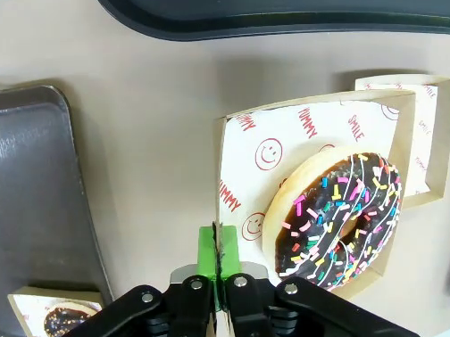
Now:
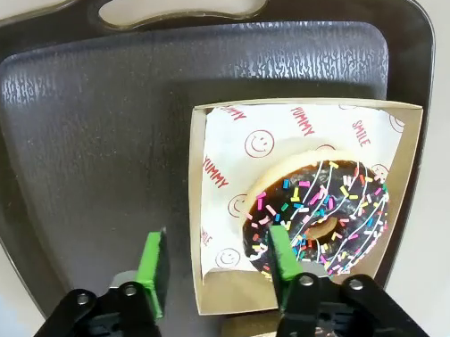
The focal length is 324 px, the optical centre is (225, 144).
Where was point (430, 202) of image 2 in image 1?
[149, 232]
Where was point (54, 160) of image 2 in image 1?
out of view
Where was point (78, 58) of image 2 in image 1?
out of view
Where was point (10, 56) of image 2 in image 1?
out of view
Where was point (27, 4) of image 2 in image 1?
out of view
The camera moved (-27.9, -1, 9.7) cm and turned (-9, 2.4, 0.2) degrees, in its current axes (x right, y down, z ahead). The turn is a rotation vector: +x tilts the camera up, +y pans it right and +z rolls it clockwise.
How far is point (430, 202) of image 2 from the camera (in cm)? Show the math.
In image 1: (149, 232)
Lens distortion: too large to triangulate
Estimated depth ≈ 24.7 cm
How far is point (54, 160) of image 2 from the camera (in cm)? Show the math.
In image 1: out of view, so can't triangulate
Estimated depth ≈ 18.5 cm
